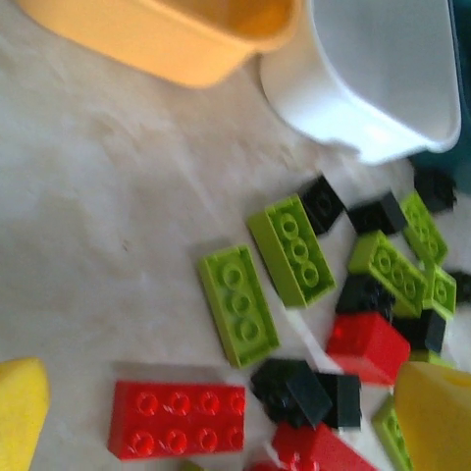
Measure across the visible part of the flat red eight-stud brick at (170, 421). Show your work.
Actual size ≈ 6.5 cm
Endpoints: (111, 419), (243, 425)
Apparent size = √((243 − 111)² + (425 − 419)²) = 132 px
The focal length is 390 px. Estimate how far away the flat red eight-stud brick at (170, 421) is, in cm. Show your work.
Depth = focal length × actual size / apparent size = 390 × 6.5 / 132 = 19.2 cm
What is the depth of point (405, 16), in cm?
36.5
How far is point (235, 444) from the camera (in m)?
0.184
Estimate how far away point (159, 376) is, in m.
0.198
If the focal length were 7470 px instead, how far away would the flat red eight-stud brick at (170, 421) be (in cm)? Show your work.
Depth = focal length × actual size / apparent size = 7470 × 6.5 / 132 = 367.8 cm
